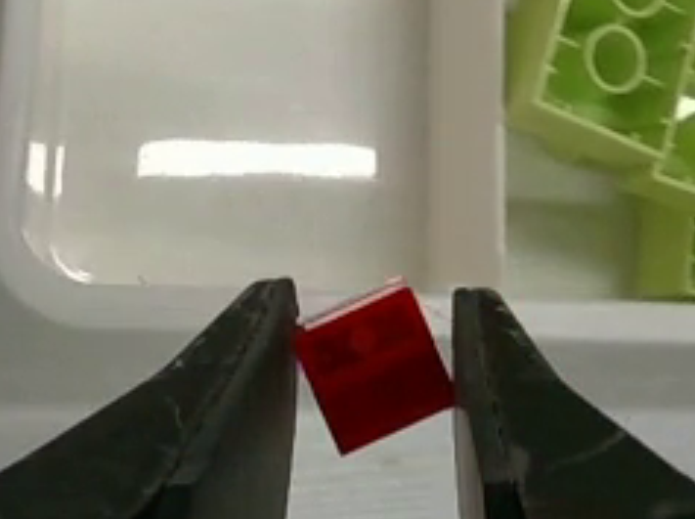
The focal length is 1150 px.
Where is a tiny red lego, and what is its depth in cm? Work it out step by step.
Position in the image: (370, 365)
Edge pixels: (345, 305), (402, 430)
Size in the image = √((402 - 345)² + (430 - 305)²) = 137 px
Actual size ≈ 1.7 cm
Distance = focal length × actual size / size in the image = 1150 × 1.7 / 137 = 14.3 cm
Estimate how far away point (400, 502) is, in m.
0.243
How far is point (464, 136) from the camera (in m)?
0.233
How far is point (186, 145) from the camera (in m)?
0.235
